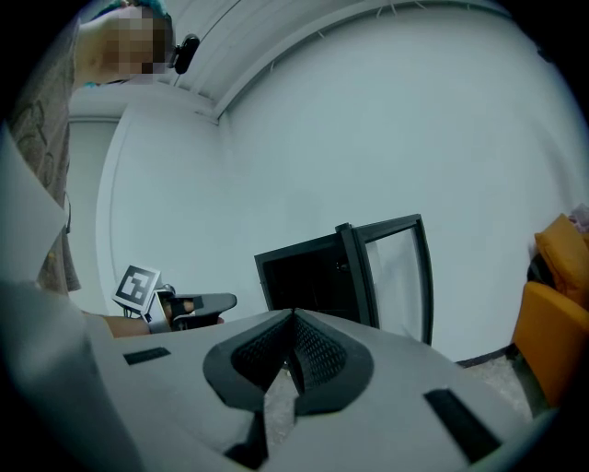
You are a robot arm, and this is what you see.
[request] Distance from the fridge at x=309, y=276 to the spot at pixel x=395, y=227? Answer in a sentence.
[reply] In the real scene, the spot at pixel x=395, y=227 and the fridge at x=309, y=276 are separated by 0.474 meters, point to point.
[request] Distance from the spot at pixel x=297, y=213 to the spot at pixel x=368, y=249? Answer in a sentence.
[reply] In the real scene, the spot at pixel x=368, y=249 and the spot at pixel x=297, y=213 are separated by 0.571 meters, point to point.
[request] Distance from the spot at pixel x=408, y=277 to the spot at pixel x=362, y=267? Answer in a sentence.
[reply] In the real scene, the spot at pixel x=362, y=267 and the spot at pixel x=408, y=277 are separated by 0.540 meters, point to point.
[request] Distance from the spot at pixel x=421, y=227 to the spot at pixel x=235, y=252? Answer in a sentence.
[reply] In the real scene, the spot at pixel x=235, y=252 and the spot at pixel x=421, y=227 are separated by 1.161 meters, point to point.
